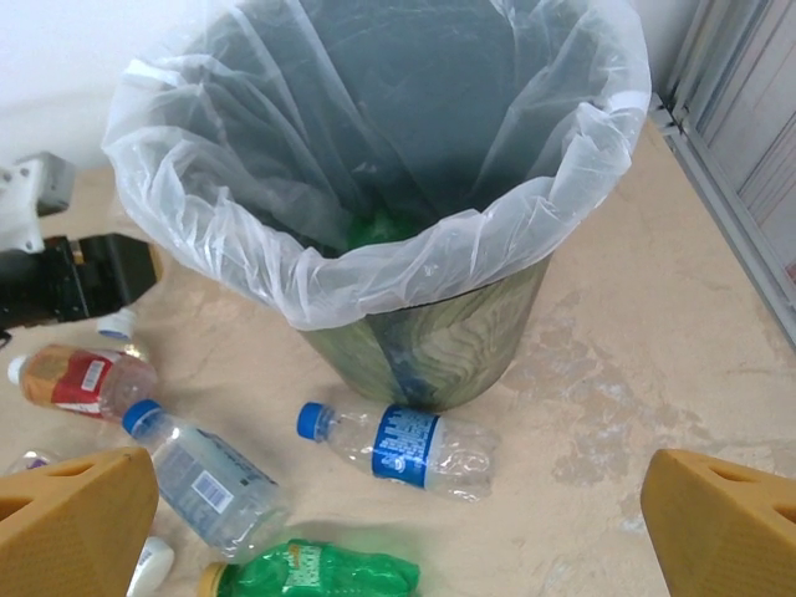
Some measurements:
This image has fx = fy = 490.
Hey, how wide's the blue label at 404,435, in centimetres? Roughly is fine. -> 4 cm, roughly.
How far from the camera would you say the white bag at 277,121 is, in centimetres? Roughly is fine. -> That's 33 cm.
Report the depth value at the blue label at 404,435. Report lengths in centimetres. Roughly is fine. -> 36 cm, roughly.
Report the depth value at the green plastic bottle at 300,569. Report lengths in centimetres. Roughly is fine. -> It's roughly 35 cm from the lens.
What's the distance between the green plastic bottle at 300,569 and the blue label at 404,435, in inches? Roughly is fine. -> ~5 in
